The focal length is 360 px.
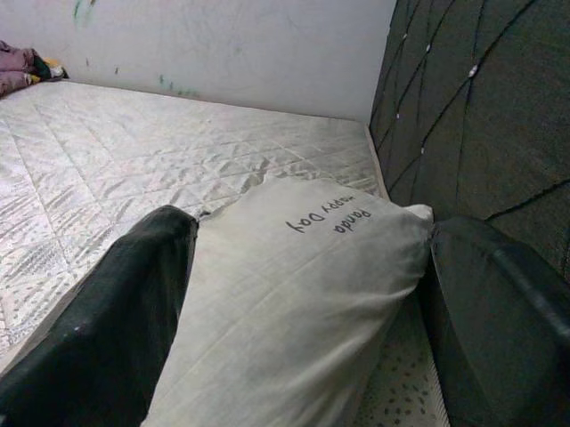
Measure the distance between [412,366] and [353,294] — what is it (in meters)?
0.175

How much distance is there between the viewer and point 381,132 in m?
1.135

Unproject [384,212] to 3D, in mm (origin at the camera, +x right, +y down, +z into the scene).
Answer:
(153, 4, 572)

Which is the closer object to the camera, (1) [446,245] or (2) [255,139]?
(1) [446,245]

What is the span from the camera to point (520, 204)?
37.5 cm

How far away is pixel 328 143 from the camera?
120.4 cm

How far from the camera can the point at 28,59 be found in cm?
137.4

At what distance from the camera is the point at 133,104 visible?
133.5cm

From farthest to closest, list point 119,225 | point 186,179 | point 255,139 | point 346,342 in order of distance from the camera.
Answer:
point 255,139, point 186,179, point 119,225, point 346,342

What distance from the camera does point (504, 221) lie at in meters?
0.401

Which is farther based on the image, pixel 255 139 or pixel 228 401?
pixel 255 139

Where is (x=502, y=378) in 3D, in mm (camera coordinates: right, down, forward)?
(43, 33, 72)

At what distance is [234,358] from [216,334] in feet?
0.093

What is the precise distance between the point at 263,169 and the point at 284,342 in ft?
2.283

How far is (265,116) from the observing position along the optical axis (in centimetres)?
136.5

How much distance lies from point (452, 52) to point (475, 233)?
661mm

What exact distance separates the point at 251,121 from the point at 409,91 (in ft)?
1.999

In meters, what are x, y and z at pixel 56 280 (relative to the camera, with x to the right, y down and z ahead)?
(-0.370, 0.115, 0.584)

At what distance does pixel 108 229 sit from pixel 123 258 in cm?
71.0

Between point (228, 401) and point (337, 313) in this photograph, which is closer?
point (228, 401)

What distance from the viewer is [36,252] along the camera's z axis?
2.079 ft

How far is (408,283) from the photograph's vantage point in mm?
511

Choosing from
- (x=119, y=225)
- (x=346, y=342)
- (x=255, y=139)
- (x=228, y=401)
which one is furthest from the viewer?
(x=255, y=139)
